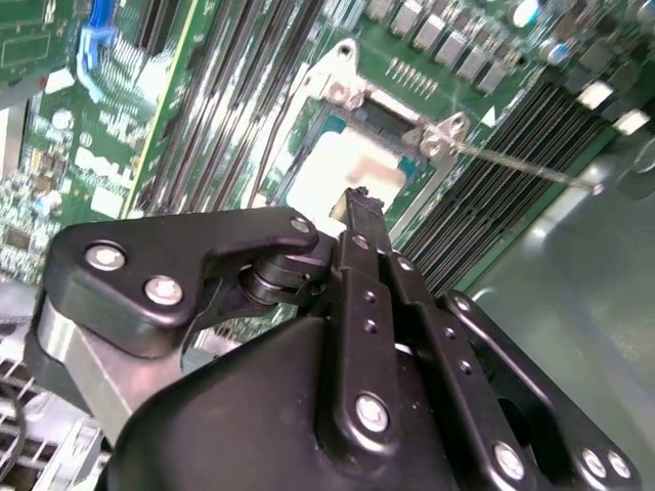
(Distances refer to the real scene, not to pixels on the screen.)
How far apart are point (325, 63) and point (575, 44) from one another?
3.77 inches

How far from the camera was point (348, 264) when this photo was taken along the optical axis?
10.9cm

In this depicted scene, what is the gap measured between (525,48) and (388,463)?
6.25 inches

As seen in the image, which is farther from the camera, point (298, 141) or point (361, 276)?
point (298, 141)

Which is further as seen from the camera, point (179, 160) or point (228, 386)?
point (179, 160)

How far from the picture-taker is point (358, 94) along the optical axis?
6.42 inches

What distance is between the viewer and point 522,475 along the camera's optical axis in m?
0.07

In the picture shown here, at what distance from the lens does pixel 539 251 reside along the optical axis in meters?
0.19

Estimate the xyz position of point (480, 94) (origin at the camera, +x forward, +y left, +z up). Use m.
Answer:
(0.166, -0.063, 0.061)

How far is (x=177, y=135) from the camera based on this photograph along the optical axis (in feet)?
0.57

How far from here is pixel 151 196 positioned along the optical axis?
18.8cm

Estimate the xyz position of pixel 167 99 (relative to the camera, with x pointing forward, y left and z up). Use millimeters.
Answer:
(141, 56, 50)

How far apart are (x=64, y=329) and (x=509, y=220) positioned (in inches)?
7.23

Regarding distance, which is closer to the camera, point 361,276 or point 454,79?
point 361,276

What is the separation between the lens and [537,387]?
0.326 feet

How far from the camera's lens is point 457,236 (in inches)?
7.94

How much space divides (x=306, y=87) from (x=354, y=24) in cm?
3.0
